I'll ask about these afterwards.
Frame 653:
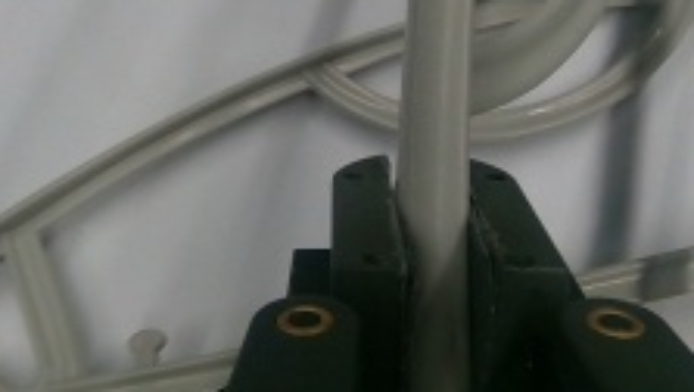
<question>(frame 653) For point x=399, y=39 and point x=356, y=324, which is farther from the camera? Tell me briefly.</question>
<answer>That's point x=399, y=39.</answer>
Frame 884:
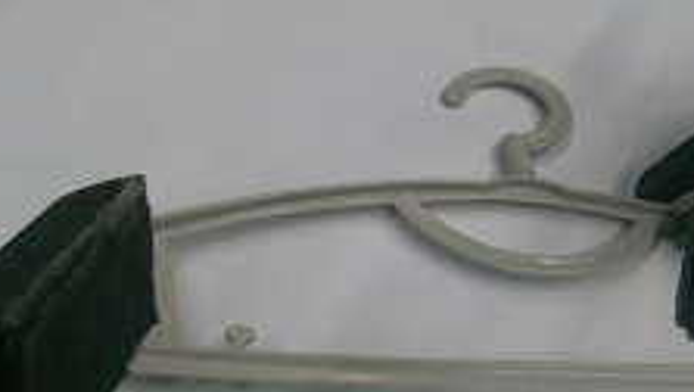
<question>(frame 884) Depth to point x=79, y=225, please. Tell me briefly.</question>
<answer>I'd estimate 8.1 cm.</answer>
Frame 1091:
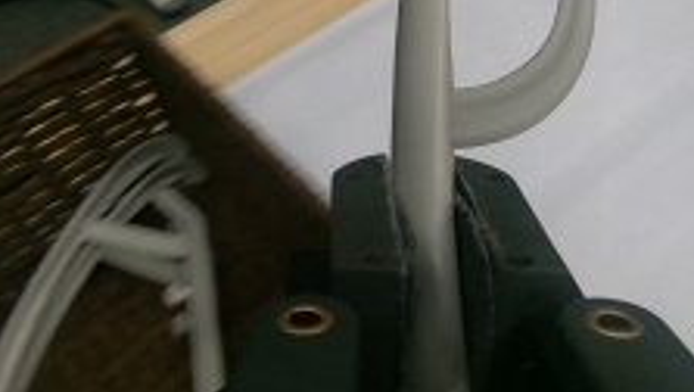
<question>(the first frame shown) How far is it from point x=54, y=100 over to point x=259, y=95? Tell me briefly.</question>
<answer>About 7.3 cm.</answer>
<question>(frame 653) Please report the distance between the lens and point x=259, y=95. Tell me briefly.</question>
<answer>Somewhere near 21.6 cm.</answer>
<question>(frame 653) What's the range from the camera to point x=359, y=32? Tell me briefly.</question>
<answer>Approximately 21.9 cm.</answer>
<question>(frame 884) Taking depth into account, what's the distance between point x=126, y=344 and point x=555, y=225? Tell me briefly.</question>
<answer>~24.1 cm</answer>
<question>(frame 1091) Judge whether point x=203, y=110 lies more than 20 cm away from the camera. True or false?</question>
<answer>True.</answer>
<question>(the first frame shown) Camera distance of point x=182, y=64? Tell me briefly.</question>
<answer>Looks like 22.7 cm.</answer>
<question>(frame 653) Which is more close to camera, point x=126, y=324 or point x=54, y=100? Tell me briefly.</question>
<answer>Closer: point x=126, y=324</answer>
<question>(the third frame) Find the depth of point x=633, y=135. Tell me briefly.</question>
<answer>It's 38.8 cm away.</answer>
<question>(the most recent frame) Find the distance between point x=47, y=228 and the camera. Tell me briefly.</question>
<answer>35.6 cm from the camera.</answer>
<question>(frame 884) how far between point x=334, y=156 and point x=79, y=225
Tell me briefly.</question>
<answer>Best guess: 23.3 cm.</answer>
